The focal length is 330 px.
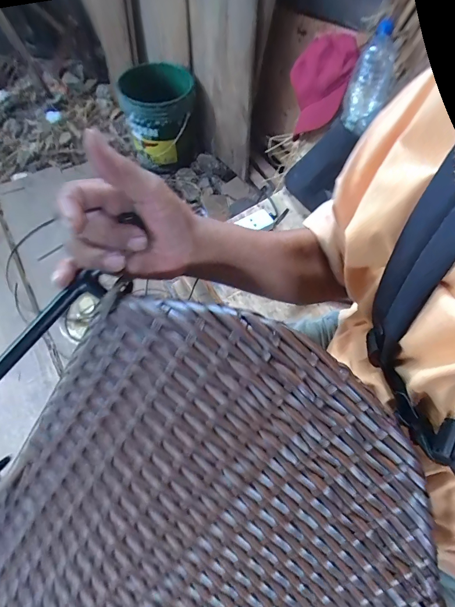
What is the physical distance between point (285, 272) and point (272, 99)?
3.647ft

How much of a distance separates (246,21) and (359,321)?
3.828 ft

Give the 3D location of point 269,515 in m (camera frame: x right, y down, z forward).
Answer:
(0.032, 0.162, 0.253)

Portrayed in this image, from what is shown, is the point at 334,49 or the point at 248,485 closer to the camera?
the point at 248,485

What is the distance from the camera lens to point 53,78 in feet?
6.335

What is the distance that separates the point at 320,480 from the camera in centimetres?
24.9

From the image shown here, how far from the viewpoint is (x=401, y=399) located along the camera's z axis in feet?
0.886

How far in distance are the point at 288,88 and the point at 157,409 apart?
4.328 ft

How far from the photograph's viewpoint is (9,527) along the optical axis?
258mm

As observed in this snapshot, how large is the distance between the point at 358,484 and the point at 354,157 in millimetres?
267

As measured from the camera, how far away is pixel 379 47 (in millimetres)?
656

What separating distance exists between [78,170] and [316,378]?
1510 millimetres

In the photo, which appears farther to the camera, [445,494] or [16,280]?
[16,280]

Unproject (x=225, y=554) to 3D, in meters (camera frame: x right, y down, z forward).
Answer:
(-0.002, 0.195, 0.257)

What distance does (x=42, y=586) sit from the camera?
0.254 meters

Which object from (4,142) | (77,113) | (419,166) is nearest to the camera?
(419,166)

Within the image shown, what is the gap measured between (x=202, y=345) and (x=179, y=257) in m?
0.080

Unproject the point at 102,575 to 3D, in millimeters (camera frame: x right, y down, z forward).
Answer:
(-96, 210, 255)

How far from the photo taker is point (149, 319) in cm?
25.0

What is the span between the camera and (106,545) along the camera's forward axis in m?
0.255

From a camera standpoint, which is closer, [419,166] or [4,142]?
[419,166]

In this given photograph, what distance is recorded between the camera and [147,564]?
255 mm

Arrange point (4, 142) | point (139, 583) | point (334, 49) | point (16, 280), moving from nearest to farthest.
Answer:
point (139, 583) < point (334, 49) < point (16, 280) < point (4, 142)
